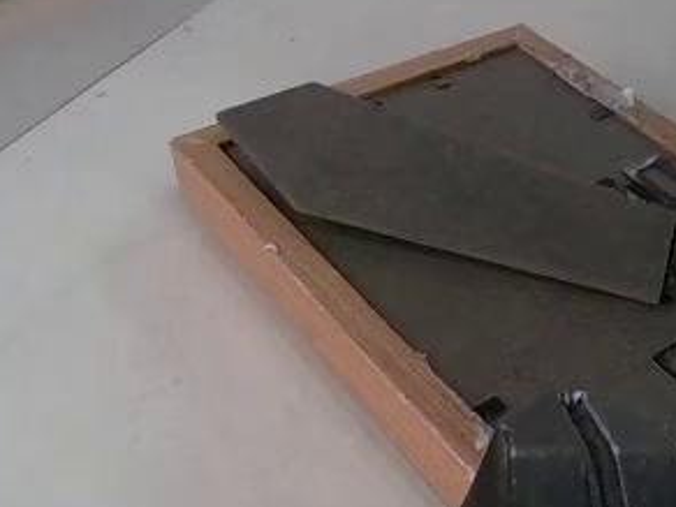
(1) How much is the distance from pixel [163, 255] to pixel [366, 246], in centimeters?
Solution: ~6.1 centimeters
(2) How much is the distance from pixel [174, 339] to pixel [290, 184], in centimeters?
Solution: ~4.6 centimeters
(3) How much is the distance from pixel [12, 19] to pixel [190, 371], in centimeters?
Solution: ~18.1 centimeters
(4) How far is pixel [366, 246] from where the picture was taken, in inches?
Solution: About 8.5 inches from the camera.
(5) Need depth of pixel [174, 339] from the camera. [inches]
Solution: Maybe 8.9 inches.
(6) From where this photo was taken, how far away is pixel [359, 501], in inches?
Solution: Roughly 7.4 inches from the viewpoint.
